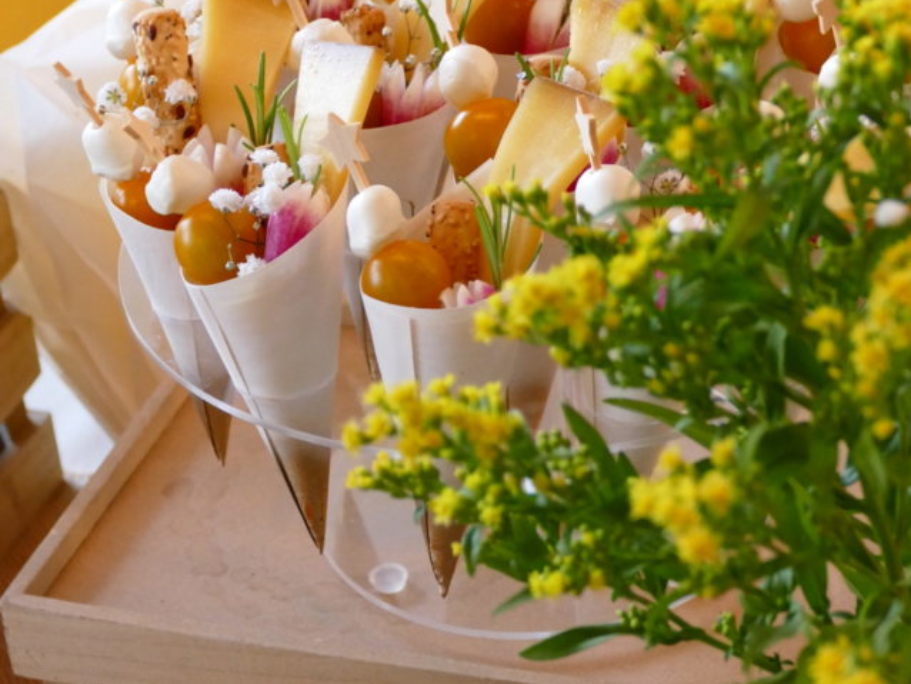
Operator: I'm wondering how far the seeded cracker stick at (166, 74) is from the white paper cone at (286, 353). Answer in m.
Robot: That's roughly 0.128 meters.
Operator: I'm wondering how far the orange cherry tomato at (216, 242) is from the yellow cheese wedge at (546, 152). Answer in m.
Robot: That's roughly 0.131 meters.
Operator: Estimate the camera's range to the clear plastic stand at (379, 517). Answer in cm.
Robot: 103.6 centimeters.
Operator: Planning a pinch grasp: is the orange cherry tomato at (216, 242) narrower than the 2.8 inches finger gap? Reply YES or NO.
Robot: YES
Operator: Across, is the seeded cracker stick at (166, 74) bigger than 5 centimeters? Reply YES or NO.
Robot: NO
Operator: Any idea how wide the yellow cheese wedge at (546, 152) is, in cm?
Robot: 3.4 centimeters wide.
